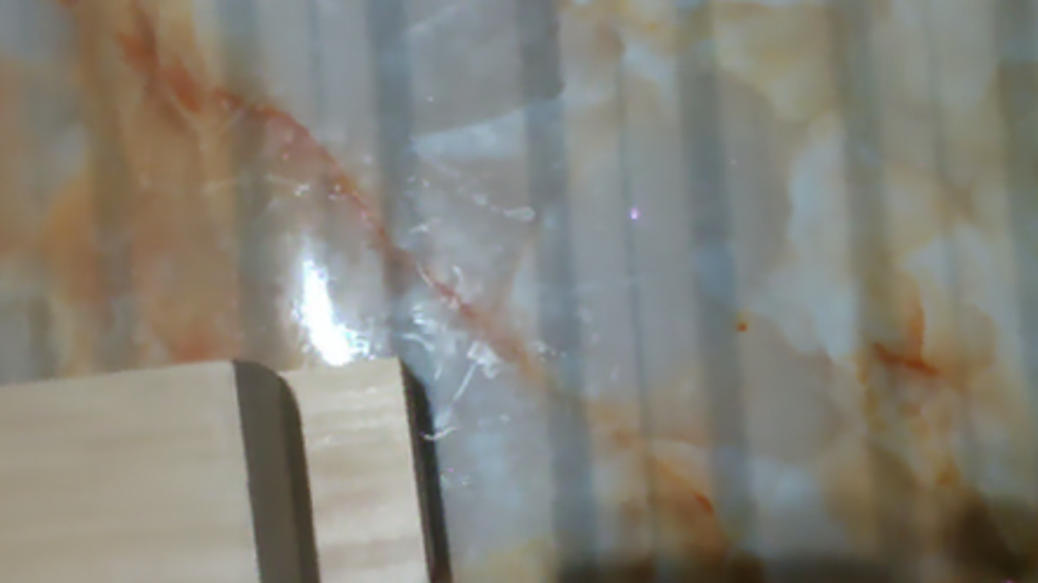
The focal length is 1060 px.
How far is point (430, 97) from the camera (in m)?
0.32
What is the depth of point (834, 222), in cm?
31.1
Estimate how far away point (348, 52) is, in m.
0.33
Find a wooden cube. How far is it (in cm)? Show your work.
Location: (353, 396)
Edge pixels: (311, 488), (419, 470)
Size in pixels = √((419 - 311)² + (488 - 470)²) = 109 px
Actual size ≈ 2.7 cm
Depth = focal length × actual size / size in pixels = 1060 × 2.7 / 109 = 26.3 cm
